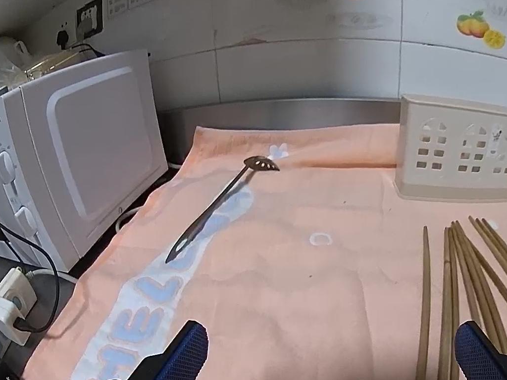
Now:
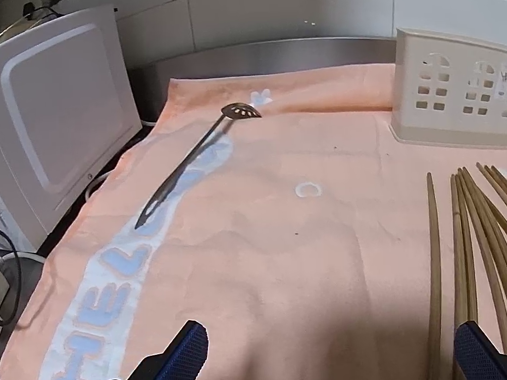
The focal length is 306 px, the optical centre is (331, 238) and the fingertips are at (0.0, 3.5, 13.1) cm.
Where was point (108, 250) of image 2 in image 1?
[141, 278]
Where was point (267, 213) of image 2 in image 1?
[285, 258]
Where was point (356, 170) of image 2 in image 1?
[362, 223]
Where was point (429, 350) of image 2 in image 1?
[417, 372]
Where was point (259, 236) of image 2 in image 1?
[278, 276]
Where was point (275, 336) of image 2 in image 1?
[289, 358]
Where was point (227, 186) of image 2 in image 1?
[249, 232]
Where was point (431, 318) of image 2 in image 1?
[420, 347]
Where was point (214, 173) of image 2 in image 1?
[239, 220]
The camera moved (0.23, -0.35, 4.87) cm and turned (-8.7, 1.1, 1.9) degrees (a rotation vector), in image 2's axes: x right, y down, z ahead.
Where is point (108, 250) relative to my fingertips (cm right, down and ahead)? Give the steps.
Match in image 1: (141, 278)
Lens distortion: too large to triangulate
Depth ≈ 24.0 cm
Right of the camera ≈ -21.8 cm
Down from the camera ≈ 1.2 cm
From the fingertips = (right, down, depth) − fingertips = (-21.8, 1.2, 24.0) − (0.0, 3.5, 13.1) = (-21.8, -2.3, 10.9) cm
Between the fingers? no
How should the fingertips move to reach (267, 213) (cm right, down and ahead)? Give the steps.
Match in image 1: (285, 258)
Lens distortion: small
Without the rotation = (285, 258) rotated by (8.7, -1.1, -1.9) degrees = (279, 213)
Parallax in x = 279 − 267 = 12 px
Pixels from centre = 279 − 331 = -52 px
Depth = (focal length × move right − pixels from centre × move ahead) / parallax = (306 × 0.23 − (-52) × 4.87) / 12 = (70.38 − (-253.24)) / 12 = 323.62 / 12 = 27.0 cm
Right of the camera = (x − centre x) × depth / focal length = (267 − 331) × 27.0 / 306 = -5.6 cm
Down from the camera = (y − centre y) × depth / focal length = (213 − 238) × 27.0 / 306 = -2.2 cm
From the fingertips = (right, down, depth) − fingertips = (-5.6, -2.2, 27.0) − (0.0, 3.5, 13.1) = (-5.6, -5.7, 13.9) cm
Between the fingers? no
